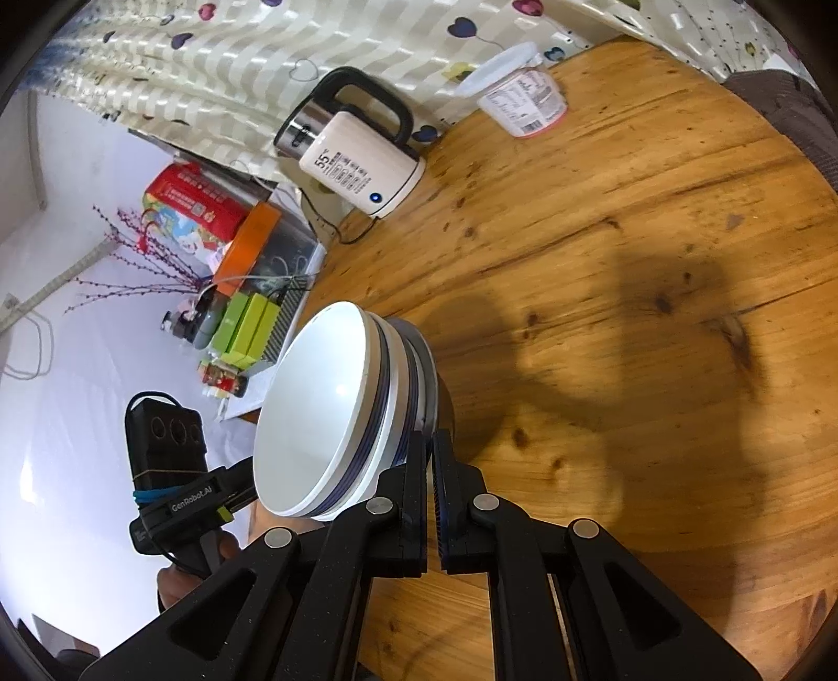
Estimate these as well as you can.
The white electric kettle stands 218 mm high.
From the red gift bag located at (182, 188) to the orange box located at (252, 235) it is 262 mm.
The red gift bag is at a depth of 583 mm.
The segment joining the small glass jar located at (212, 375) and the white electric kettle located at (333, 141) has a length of 714 mm.
